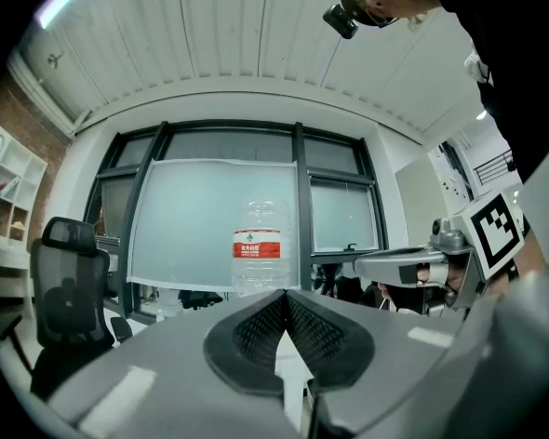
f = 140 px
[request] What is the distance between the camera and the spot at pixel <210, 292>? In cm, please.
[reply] Roughly 104.8 cm from the viewpoint.
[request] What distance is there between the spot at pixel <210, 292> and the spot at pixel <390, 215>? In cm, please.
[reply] Just about 184.1 cm.
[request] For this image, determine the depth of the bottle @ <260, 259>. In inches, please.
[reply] About 18.0 in.
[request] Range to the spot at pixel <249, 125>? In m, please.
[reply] Close to 1.454 m.
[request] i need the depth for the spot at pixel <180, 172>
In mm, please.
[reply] The depth is 1233 mm.
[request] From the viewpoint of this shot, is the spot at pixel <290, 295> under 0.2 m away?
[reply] Yes
